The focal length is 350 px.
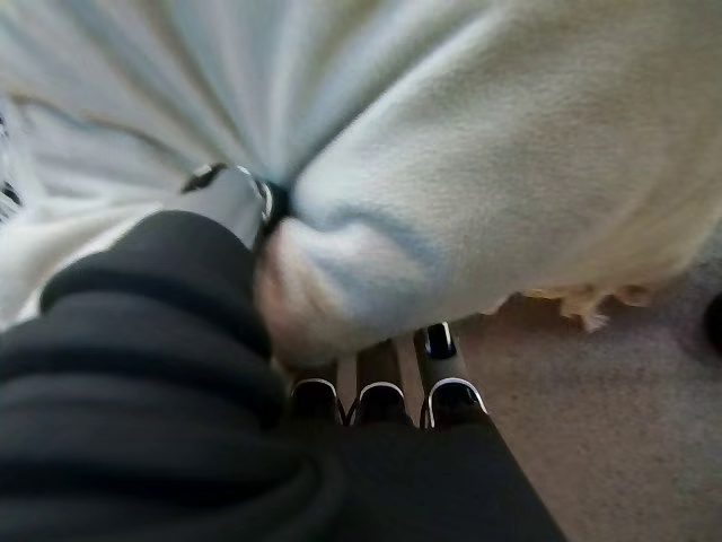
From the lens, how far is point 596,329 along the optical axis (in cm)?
30.5

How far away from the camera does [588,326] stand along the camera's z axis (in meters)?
0.309

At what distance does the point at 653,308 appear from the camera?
280 millimetres

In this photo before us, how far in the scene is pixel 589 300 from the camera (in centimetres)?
29.6

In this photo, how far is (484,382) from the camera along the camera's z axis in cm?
36.9
